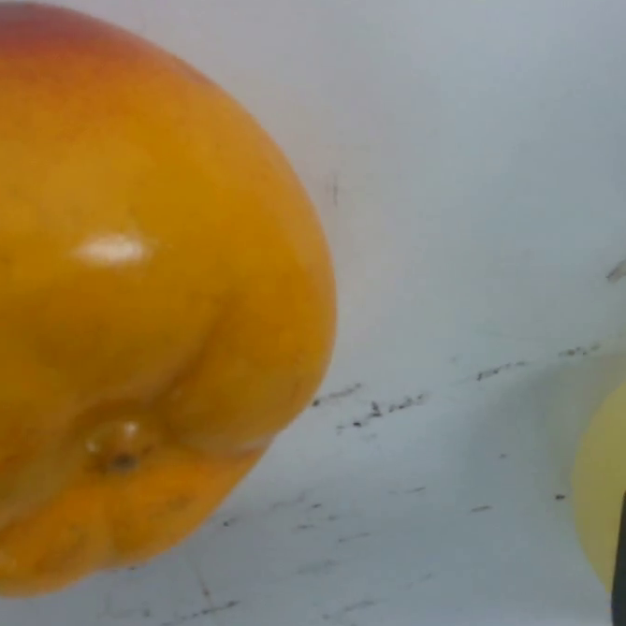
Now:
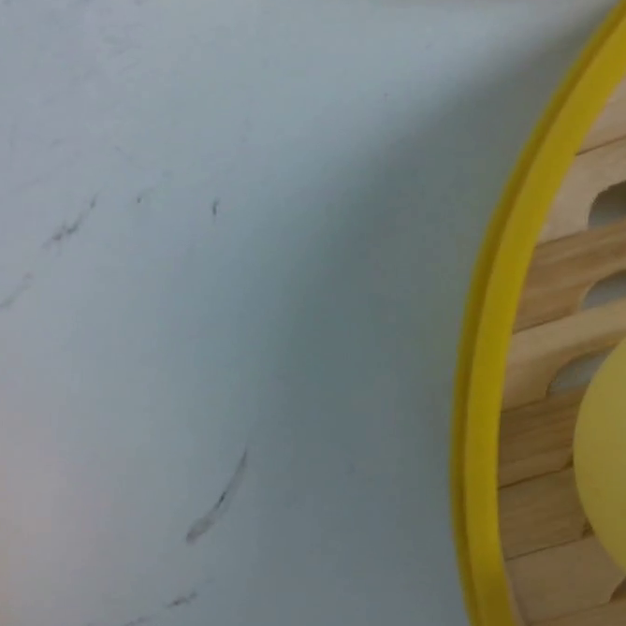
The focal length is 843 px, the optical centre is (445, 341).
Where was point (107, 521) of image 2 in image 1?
[513, 234]
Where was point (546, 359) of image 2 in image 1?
out of view
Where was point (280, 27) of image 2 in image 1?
out of view
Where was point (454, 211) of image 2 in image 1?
out of view
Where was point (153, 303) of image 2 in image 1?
out of view
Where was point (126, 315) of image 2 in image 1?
out of view
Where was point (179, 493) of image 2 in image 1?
[614, 217]
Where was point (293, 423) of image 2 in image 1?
out of view
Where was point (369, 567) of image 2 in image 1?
out of view
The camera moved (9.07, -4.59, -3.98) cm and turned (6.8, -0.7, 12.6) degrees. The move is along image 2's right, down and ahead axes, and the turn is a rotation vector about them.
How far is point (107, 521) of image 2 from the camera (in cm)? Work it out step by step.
Match in image 1: (513, 234)
Lens distortion: small
Corrected for the turn = (513, 234) rotated by (-6.8, 0.7, -12.6) degrees = (509, 321)
Parallax in x = 509 − 107 = 402 px
Pixels from centre = 509 − 445 = 64 px
Depth = (focal length × move right − pixels from centre × move ahead) / parallax = (843 × 9.07 − 64 × (-3.98)) / 402 = (7646.01 − (-254.72)) / 402 = 7900.73 / 402 = 19.7 cm
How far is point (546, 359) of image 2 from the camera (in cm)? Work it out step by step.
Match in image 1: out of view, so can't triangulate
Estimated depth ≈ 15.0 cm
